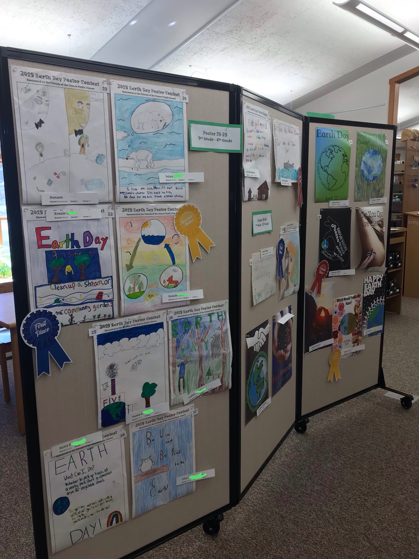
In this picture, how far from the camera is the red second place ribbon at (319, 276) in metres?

approximately 2.84 m

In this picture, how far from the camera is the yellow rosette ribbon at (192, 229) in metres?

approximately 2.01 m

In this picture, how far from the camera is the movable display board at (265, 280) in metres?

approximately 2.36 m

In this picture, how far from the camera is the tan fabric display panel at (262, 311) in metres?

approximately 2.38 m

